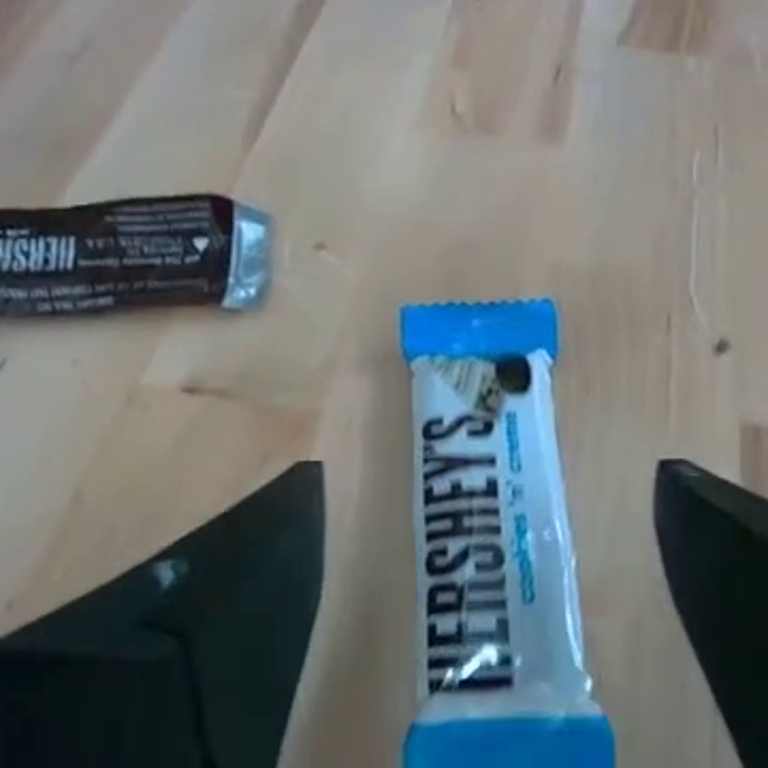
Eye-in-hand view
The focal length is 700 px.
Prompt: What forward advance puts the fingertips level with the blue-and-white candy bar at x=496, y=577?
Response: 0.5 cm

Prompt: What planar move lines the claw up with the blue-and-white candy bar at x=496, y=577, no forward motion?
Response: 0.1 cm to the left, 1.8 cm down

